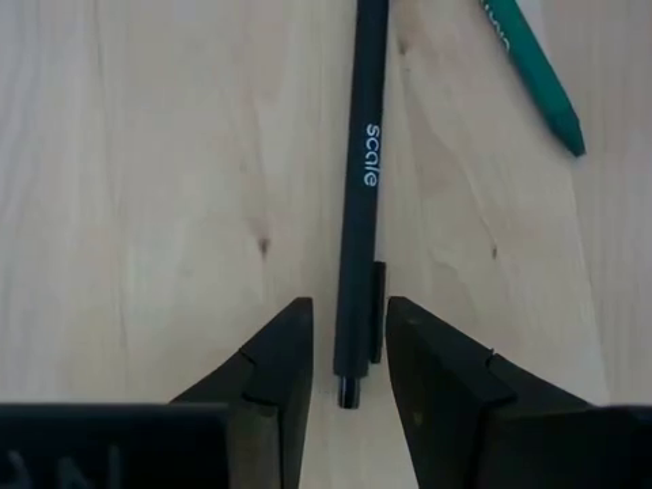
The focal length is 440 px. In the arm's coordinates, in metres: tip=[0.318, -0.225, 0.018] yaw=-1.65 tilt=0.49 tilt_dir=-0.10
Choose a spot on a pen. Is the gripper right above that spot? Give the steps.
Pen: pixel (356, 323)
Where the gripper would land: (344, 324)
Gap right in the picture ≈ 0.003 m
Gap up in the picture ≈ -0.001 m
Picture right, in the arm's axes = (cos(yaw), sin(yaw)) = (cos(-1.65), sin(-1.65)) = (-0.079, -0.997)
Picture up, in the arm's axes = (-sin(yaw), cos(yaw)) = (0.997, -0.079)
Move = gap right * picture right + gap up * picture up = 0.003 * (-0.079, -0.997) + (-0.001) * (0.997, -0.079) = (-0.001, -0.003) m
New position = tip + move = (0.318, -0.225) + (-0.001, -0.003) = (0.317, -0.228) m
Distance to move = sqrt((-0.001)^2 + (-0.003)^2) = 0.003 m
Lined up (within 0.02 m)? 0.003 < 0.02, so yes
